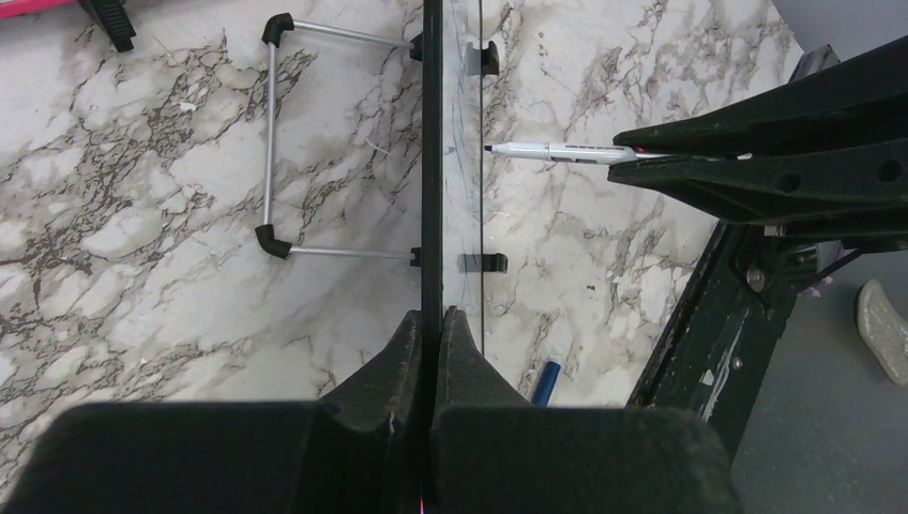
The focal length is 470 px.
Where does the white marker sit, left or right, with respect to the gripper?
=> right
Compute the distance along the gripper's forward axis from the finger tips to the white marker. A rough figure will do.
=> approximately 0.11 m
